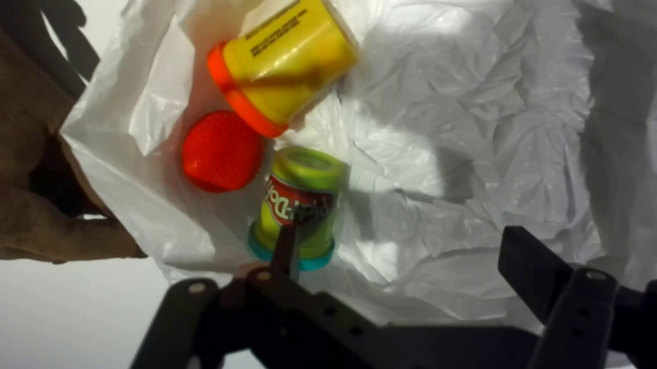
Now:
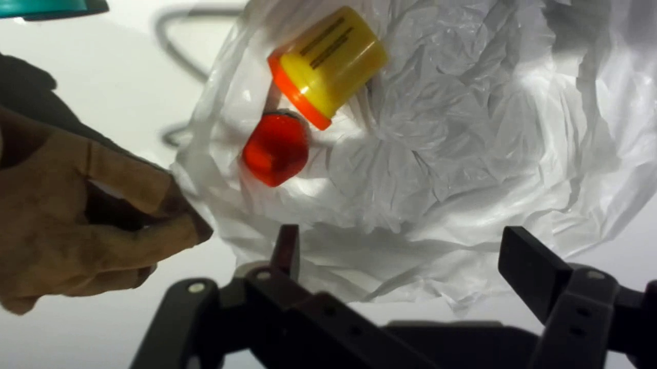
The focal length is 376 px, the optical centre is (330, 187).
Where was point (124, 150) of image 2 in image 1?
hidden
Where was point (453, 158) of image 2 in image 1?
[449, 201]
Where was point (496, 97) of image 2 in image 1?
[504, 129]
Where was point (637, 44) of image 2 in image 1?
out of view
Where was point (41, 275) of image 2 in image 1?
out of view
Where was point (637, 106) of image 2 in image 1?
out of view
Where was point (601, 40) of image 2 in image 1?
out of view
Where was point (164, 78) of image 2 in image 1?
hidden
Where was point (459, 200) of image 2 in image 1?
[456, 257]
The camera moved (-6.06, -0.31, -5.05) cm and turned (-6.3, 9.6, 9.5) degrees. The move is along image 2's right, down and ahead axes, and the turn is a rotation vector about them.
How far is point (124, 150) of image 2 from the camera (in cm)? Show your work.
Same point in image 1: hidden, so can't triangulate
Estimated depth ≈ 27.3 cm
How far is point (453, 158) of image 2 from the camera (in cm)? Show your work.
Same point in image 1: (449, 201)
Lens distortion: small
With the camera's turn undone = (449, 201) rotated by (6.3, -9.6, -9.5) degrees = (380, 146)
Parallax in x = 380 − 453 = -73 px
Pixels from centre = 380 − 330 = 50 px
Depth = (focal length × move right − pixels from centre × move ahead) ÷ parallax = (376 × (-6.06) − 50 × (-5.05)) ÷ (-73) = (-2278.56 − (-252.5)) ÷ (-73) = -2026.06 ÷ (-73) = 27.8 cm
